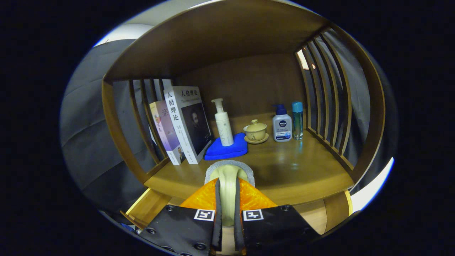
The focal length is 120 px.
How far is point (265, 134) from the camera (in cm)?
40.1
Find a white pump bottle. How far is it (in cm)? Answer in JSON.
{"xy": [221, 118], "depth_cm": 36.6}
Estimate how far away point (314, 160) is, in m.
0.223
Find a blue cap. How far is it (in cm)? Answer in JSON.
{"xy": [297, 106], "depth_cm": 30.0}
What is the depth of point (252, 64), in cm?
36.2
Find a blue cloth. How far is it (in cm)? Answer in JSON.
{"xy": [218, 152], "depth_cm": 34.1}
